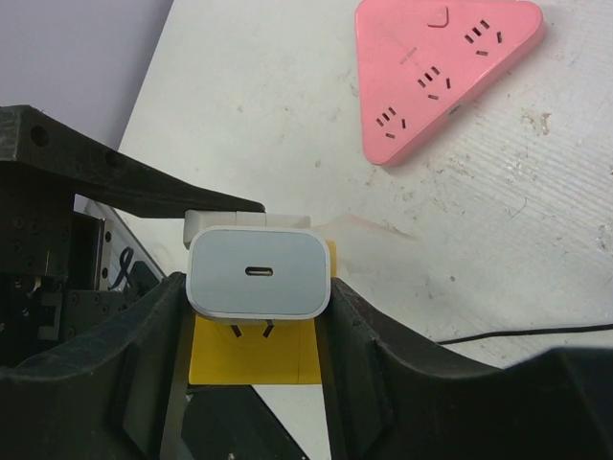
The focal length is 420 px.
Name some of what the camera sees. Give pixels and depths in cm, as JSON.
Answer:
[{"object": "white plug", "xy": [258, 273], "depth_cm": 12.4}, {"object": "pink triangular power strip", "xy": [446, 67], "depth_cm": 31.5}]

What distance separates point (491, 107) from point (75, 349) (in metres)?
0.33

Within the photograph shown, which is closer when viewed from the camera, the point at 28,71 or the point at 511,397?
the point at 511,397

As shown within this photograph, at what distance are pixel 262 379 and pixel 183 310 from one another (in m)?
0.06

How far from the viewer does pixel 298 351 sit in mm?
164

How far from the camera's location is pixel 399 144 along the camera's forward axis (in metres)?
0.34

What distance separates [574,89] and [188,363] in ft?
1.01

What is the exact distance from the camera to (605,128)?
28.8 centimetres

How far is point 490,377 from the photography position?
4.3 centimetres

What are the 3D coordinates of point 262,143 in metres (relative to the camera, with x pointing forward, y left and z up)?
(0.462, 0.050, 0.097)

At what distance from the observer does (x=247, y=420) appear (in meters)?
0.45

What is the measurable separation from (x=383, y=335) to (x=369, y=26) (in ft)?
1.03

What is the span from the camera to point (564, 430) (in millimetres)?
34

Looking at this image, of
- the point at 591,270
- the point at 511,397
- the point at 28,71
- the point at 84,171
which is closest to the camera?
the point at 511,397

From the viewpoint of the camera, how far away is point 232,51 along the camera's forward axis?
50.2cm

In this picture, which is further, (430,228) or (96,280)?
(430,228)

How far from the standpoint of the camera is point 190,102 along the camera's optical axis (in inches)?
21.50

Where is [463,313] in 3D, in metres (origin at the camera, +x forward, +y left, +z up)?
(0.331, -0.119, -0.064)
